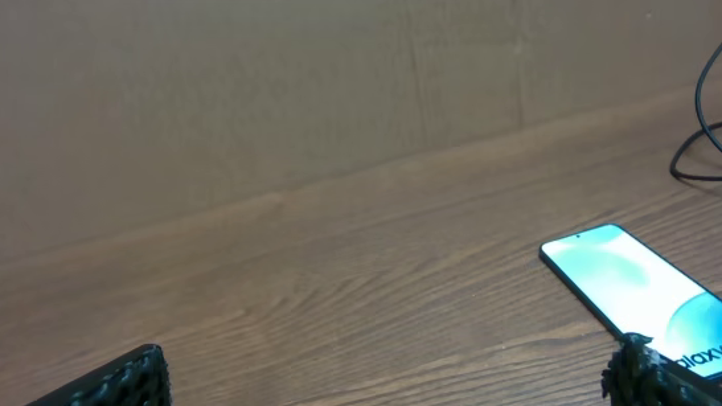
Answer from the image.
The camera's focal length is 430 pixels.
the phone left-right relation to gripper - right
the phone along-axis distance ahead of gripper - 7.0 in
